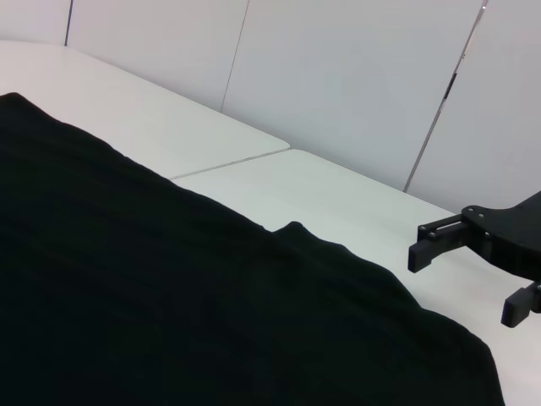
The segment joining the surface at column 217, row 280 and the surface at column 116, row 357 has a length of 4.8in.
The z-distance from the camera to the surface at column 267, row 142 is 33.7in.
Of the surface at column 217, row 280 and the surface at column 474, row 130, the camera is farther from the surface at column 474, row 130.
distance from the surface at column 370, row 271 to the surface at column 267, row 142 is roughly 16.1in
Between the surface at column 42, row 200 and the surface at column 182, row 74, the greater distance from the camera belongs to the surface at column 182, row 74.
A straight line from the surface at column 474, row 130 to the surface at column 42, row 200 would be 23.9in long.
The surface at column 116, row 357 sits 12.3in from the camera.
